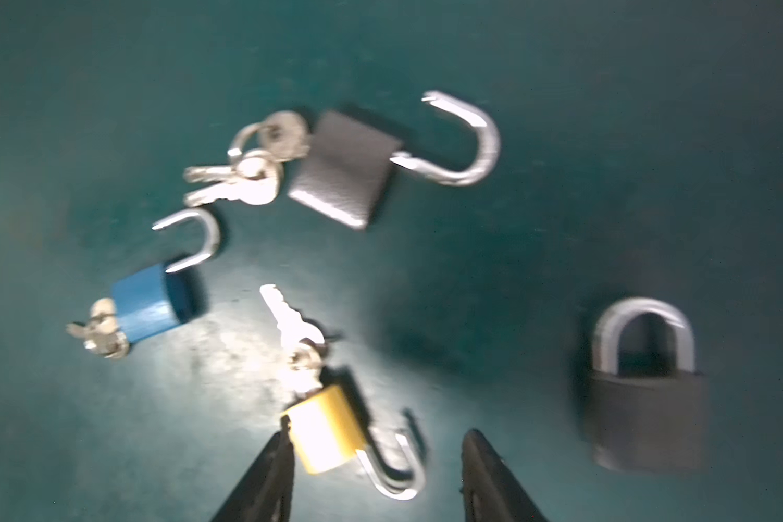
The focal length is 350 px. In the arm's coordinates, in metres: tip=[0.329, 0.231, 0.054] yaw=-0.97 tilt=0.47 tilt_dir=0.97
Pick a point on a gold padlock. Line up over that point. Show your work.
Gold padlock: at (326, 430)
Spot straight below the gripper: (392, 390)
Offset right in the picture ≈ -0.022 m
Offset up in the picture ≈ -0.011 m
Picture right, in the arm's axes = (cos(yaw), sin(yaw)) = (cos(-0.97), sin(-0.97)) = (0.565, -0.825)
Picture up, in the arm's axes = (-sin(yaw), cos(yaw)) = (0.825, 0.565)
Move = offset right * picture right + offset up * picture up = -0.022 * (0.565, -0.825) + (-0.011) * (0.825, 0.565) = (-0.022, 0.012) m
Target = tip + move = (0.329, 0.231) + (-0.022, 0.012) = (0.307, 0.243) m
Distance to move = sqrt((-0.022)^2 + 0.012^2) = 0.025 m
Already lined up (within 0.02 m)? 0.025 >= 0.02, so no
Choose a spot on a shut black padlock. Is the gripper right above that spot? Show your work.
Shut black padlock: at (646, 414)
Spot straight below the gripper: (392, 390)
Offset right in the picture ≈ 0.079 m
Offset up in the picture ≈ 0.003 m
Picture right, in the arm's axes = (cos(yaw), sin(yaw)) = (cos(-0.97), sin(-0.97)) = (0.565, -0.825)
Picture up, in the arm's axes = (-sin(yaw), cos(yaw)) = (0.825, 0.565)
Move = offset right * picture right + offset up * picture up = 0.079 * (0.565, -0.825) + 0.003 * (0.825, 0.565) = (0.047, -0.063) m
Target = tip + move = (0.329, 0.231) + (0.047, -0.063) = (0.376, 0.168) m
Distance to move = sqrt(0.047^2 + (-0.063)^2) = 0.079 m
Lined up (within 0.02 m)? 0.079 >= 0.02, so no
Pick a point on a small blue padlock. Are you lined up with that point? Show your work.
Small blue padlock: at (154, 302)
Spot straight below the gripper: (392, 390)
Offset right in the picture ≈ -0.091 m
Offset up in the picture ≈ 0.031 m
Picture right, in the arm's axes = (cos(yaw), sin(yaw)) = (cos(-0.97), sin(-0.97)) = (0.565, -0.825)
Picture up, in the arm's axes = (-sin(yaw), cos(yaw)) = (0.825, 0.565)
Move = offset right * picture right + offset up * picture up = -0.091 * (0.565, -0.825) + 0.031 * (0.825, 0.565) = (-0.026, 0.093) m
Target = tip + move = (0.329, 0.231) + (-0.026, 0.093) = (0.303, 0.324) m
Distance to move = sqrt((-0.026)^2 + 0.093^2) = 0.097 m
Lined up (within 0.02 m)? 0.097 >= 0.02, so no
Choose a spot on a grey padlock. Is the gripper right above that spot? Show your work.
Grey padlock: at (344, 166)
Spot straight below the gripper: (392, 390)
Offset right in the picture ≈ -0.015 m
Offset up in the picture ≈ 0.076 m
Picture right, in the arm's axes = (cos(yaw), sin(yaw)) = (cos(-0.97), sin(-0.97)) = (0.565, -0.825)
Picture up, in the arm's axes = (-sin(yaw), cos(yaw)) = (0.825, 0.565)
Move = offset right * picture right + offset up * picture up = -0.015 * (0.565, -0.825) + 0.076 * (0.825, 0.565) = (0.054, 0.055) m
Target = tip + move = (0.329, 0.231) + (0.054, 0.055) = (0.383, 0.286) m
Distance to move = sqrt(0.054^2 + 0.055^2) = 0.077 m
Lined up (within 0.02 m)? 0.077 >= 0.02, so no
